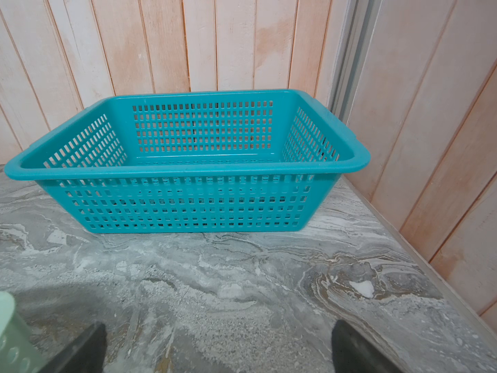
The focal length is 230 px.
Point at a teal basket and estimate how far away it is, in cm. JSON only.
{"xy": [237, 138], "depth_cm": 42.8}
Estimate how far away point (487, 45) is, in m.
0.228
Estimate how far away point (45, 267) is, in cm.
26.3
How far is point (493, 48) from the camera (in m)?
0.225
